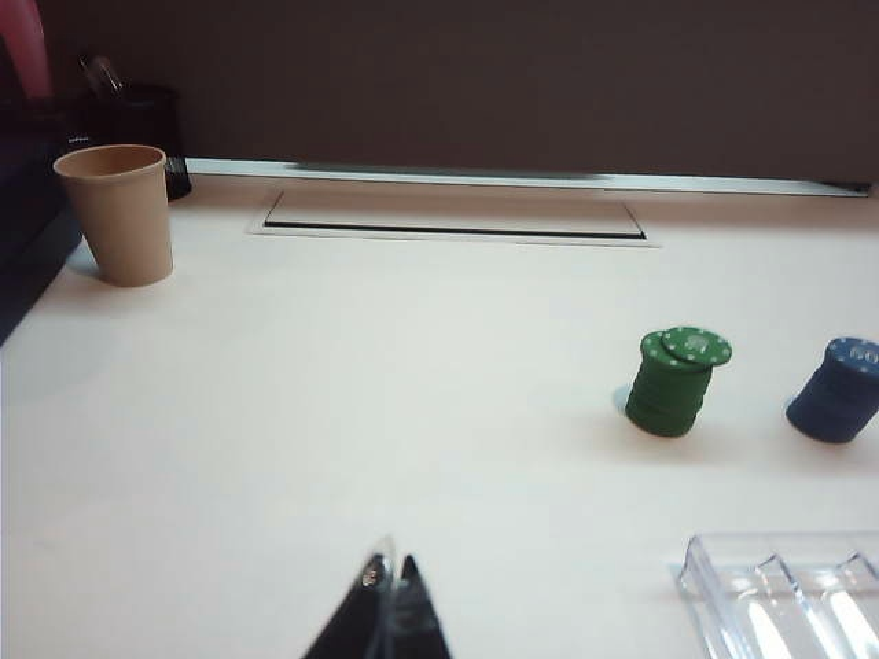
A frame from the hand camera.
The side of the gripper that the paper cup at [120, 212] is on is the left.
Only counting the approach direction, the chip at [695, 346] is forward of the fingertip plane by 0.243 m.
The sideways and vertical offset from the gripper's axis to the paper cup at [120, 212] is 0.235 m to the left and 0.065 m down.
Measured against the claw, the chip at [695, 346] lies right.
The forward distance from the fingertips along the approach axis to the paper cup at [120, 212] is 0.373 m.
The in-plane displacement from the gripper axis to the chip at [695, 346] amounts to 0.145 m to the right and 0.100 m down.
